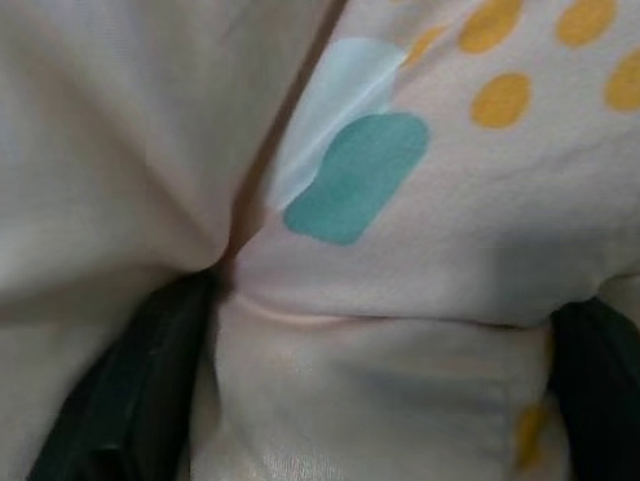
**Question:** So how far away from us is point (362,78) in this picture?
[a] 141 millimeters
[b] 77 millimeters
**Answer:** b

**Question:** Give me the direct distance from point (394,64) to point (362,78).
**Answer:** 5 millimeters

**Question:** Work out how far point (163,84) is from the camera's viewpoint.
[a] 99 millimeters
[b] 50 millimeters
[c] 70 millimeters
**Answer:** c

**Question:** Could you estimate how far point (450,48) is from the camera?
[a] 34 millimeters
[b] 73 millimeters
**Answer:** b

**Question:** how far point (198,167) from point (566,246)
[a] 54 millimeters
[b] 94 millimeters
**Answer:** a

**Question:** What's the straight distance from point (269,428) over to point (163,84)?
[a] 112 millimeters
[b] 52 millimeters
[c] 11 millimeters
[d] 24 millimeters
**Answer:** b

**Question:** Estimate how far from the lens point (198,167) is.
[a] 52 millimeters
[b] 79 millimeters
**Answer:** b

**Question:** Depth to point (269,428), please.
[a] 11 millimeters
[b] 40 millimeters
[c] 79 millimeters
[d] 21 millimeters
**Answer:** c

